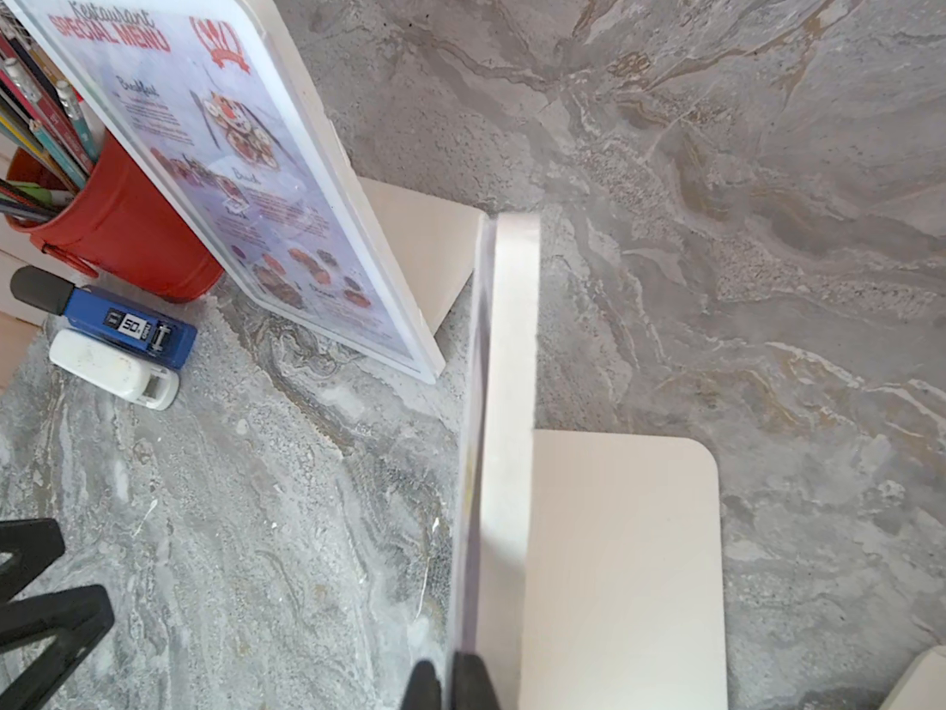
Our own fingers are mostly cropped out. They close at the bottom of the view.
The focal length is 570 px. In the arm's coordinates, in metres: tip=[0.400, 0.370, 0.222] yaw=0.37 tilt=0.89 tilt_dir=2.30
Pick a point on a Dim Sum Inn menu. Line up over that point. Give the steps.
Dim Sum Inn menu: at (173, 51)
Going straight down, the gripper lands at: (483, 696)
Gap right in the picture: about -0.120 m
Gap up in the picture: about 0.185 m
Picture right, in the arm's axes = (cos(yaw), sin(yaw)) = (cos(0.37), sin(0.37)) = (0.932, 0.362)
Picture up, in the arm's axes = (-sin(yaw), cos(yaw)) = (-0.362, 0.932)
Move = gap right * picture right + gap up * picture up = -0.120 * (0.932, 0.362) + 0.185 * (-0.362, 0.932) = (-0.179, 0.129) m
New position = tip + move = (0.400, 0.370) + (-0.179, 0.129) = (0.221, 0.499) m
Length of the move = sqrt((-0.179)^2 + 0.129^2) = 0.221 m
Lined up before the move (within 0.02 m)? 0.221 >= 0.02, so no
